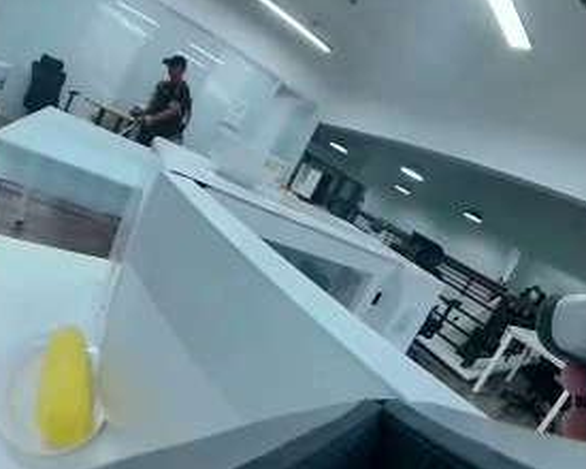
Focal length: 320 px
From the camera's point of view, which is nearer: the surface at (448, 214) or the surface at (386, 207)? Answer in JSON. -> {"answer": "surface at (448, 214)"}
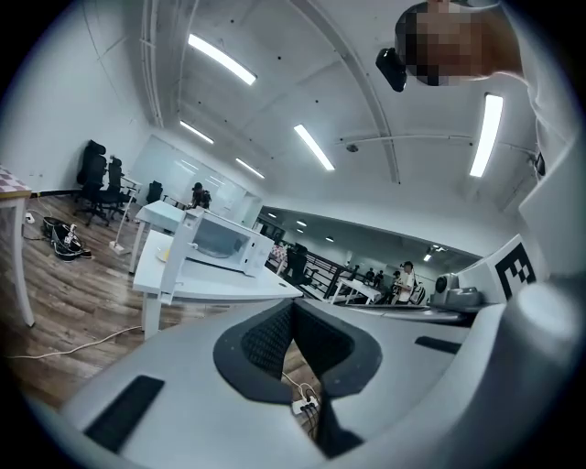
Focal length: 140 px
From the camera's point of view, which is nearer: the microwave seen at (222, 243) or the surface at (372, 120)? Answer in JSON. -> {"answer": "microwave seen at (222, 243)"}
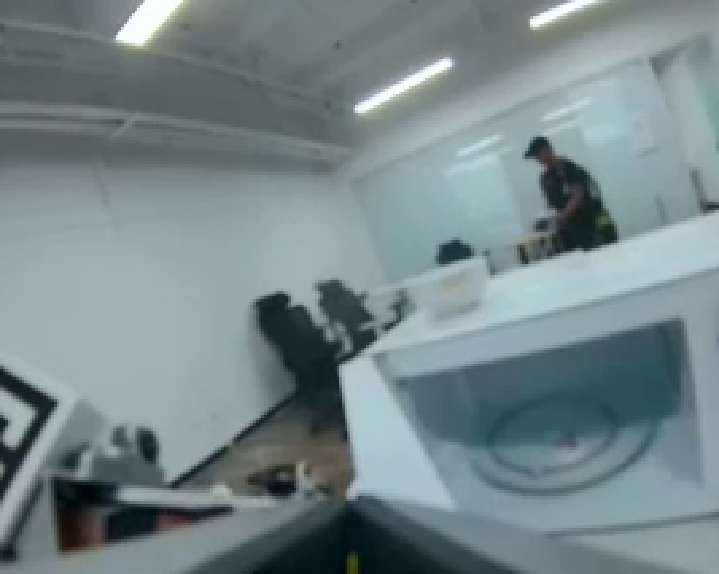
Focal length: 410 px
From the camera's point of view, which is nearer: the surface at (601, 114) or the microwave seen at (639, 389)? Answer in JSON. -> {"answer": "microwave seen at (639, 389)"}
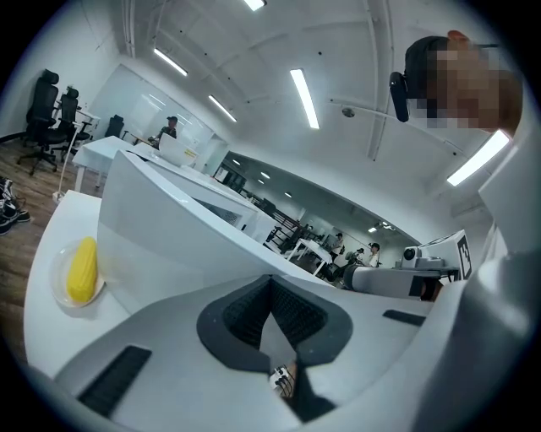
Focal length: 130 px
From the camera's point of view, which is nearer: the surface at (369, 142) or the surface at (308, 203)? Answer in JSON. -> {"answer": "surface at (369, 142)"}
